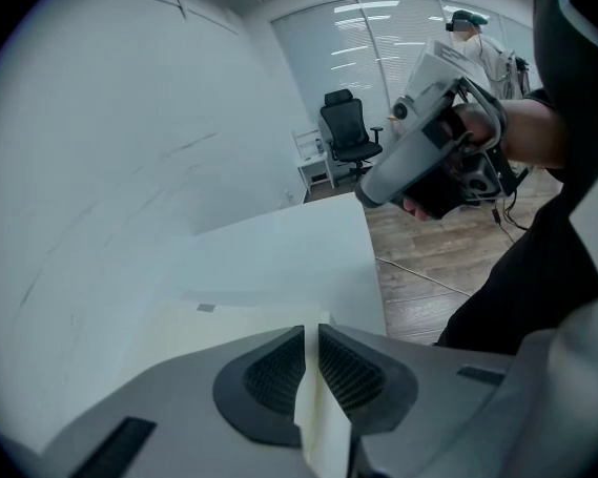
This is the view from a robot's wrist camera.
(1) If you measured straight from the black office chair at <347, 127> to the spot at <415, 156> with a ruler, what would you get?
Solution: 87.0 inches
